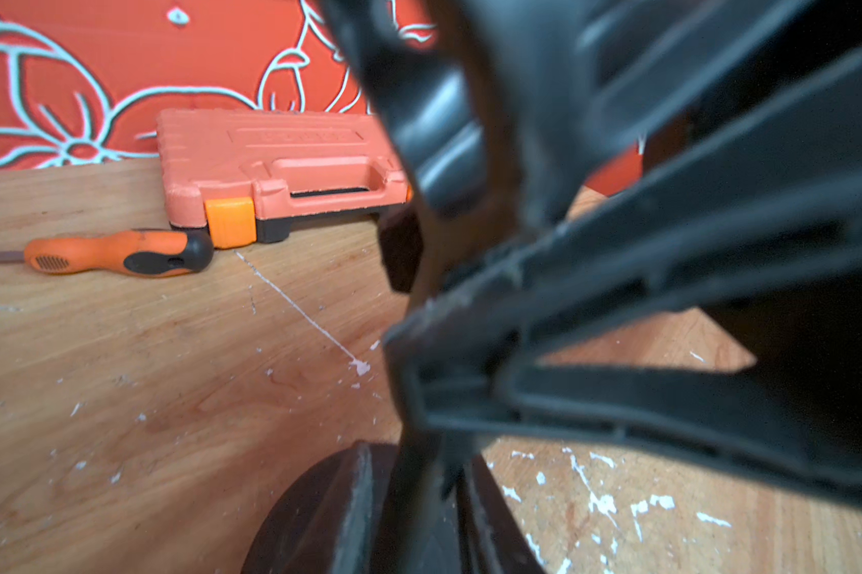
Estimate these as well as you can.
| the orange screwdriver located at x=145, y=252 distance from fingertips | 24.5 centimeters |
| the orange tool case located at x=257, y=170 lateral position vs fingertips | Left by 13.5 centimeters |
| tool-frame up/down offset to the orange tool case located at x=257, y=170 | Up by 1.9 centimeters |
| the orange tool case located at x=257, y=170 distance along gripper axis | 24.1 centimeters |
